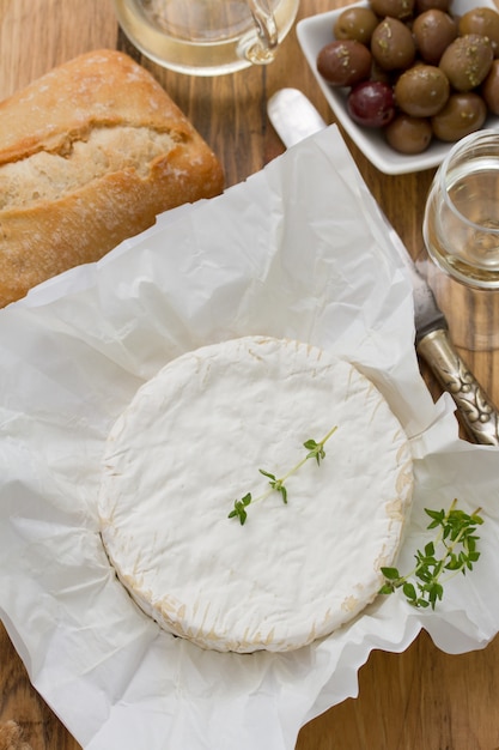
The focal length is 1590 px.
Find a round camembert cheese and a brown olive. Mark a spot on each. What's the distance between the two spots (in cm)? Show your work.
Round camembert cheese: pixel (223, 466), depth ~ 55.1 cm
Brown olive: pixel (467, 61), depth ~ 57.8 cm
Offset in the image plane ~ 17.0 cm
Depth offset = 57.8 - 55.1 = 2.7 cm
Total distance = sqrt(offset in the image plane**2 + depth offset**2) = sqrt(17.0**2 + 2.7**2) = 17.2 cm
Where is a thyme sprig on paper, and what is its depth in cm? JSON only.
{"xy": [438, 557], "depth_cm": 55.1}
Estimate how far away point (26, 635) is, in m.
0.53
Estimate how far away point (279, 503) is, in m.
0.55
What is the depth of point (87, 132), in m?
0.58
